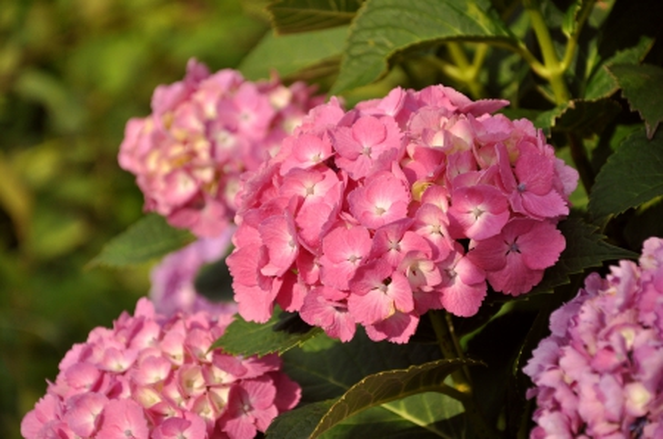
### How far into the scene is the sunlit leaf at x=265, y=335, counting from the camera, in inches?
28.2

